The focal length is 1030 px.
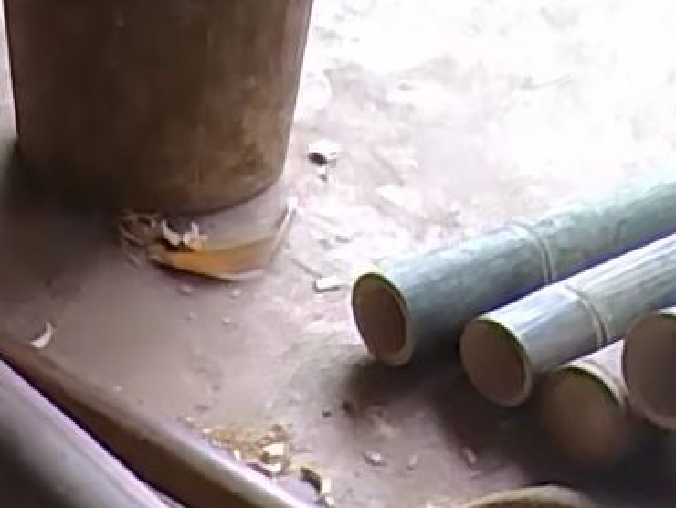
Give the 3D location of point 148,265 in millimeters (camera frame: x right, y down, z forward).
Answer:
(-156, 10, 845)

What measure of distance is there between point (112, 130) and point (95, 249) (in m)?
0.114

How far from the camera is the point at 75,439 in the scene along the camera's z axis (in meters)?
0.582

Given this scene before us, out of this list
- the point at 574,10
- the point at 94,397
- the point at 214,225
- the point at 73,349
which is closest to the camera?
the point at 94,397

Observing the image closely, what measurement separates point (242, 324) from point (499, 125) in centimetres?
46.2

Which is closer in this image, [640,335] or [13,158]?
[640,335]

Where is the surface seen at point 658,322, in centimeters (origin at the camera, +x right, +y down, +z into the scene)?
(20.4, 4.5, 67.5)

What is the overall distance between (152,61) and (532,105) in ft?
1.702

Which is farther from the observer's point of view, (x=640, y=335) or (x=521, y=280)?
(x=521, y=280)

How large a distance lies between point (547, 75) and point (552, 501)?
69.4 centimetres

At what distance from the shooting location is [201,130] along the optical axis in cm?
88.6

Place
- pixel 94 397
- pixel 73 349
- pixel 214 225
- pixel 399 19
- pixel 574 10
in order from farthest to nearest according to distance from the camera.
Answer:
pixel 574 10 → pixel 399 19 → pixel 214 225 → pixel 73 349 → pixel 94 397

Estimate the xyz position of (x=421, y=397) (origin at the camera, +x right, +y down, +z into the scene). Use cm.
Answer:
(6.2, 10.8, 77.3)

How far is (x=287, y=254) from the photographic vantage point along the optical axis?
0.878 m

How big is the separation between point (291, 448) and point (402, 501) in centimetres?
8.4

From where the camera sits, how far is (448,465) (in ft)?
2.373

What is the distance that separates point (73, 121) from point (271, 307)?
0.240 m

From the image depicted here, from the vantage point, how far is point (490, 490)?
70.3 centimetres

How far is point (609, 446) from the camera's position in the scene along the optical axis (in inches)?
28.25

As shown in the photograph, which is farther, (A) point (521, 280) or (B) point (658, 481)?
(A) point (521, 280)

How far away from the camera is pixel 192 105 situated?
2.929 ft

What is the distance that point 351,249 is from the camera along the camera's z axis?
0.899m

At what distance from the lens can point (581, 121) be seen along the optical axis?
1169 mm
